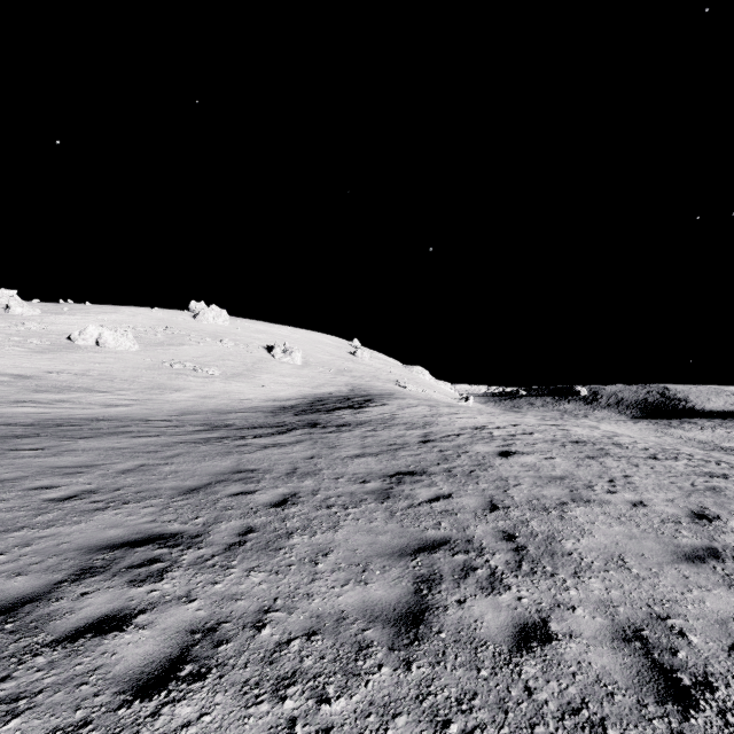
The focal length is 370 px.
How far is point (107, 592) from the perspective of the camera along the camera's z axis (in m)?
4.06

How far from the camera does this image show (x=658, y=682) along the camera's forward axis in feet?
9.86

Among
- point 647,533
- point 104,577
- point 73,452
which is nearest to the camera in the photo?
point 104,577

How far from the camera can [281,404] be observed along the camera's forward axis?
3394 centimetres

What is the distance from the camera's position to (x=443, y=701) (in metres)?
2.79

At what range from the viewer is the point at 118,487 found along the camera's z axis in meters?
7.82

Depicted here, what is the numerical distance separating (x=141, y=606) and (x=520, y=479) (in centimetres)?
810

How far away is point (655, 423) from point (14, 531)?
8127 cm

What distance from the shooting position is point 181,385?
3672 cm

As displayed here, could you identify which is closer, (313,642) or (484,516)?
(313,642)

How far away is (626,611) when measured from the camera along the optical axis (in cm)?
395

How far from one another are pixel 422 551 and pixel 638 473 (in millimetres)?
9035

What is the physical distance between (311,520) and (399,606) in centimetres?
268

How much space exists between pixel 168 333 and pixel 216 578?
62.8 metres

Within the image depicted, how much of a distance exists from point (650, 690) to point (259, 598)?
3.62 meters

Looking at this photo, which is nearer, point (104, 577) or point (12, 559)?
point (104, 577)

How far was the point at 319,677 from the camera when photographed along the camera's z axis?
9.79 feet

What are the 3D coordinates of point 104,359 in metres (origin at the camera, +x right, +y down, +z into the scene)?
(-28.92, -0.82, 40.50)

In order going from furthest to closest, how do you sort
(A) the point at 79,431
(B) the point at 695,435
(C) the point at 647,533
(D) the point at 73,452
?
(B) the point at 695,435 → (A) the point at 79,431 → (D) the point at 73,452 → (C) the point at 647,533

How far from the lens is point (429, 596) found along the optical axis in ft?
13.6

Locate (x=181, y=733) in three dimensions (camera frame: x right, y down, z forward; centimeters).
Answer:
(-125, 247, 247)

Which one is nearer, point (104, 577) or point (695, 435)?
point (104, 577)

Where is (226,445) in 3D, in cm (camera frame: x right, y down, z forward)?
(-500, 280, 1306)
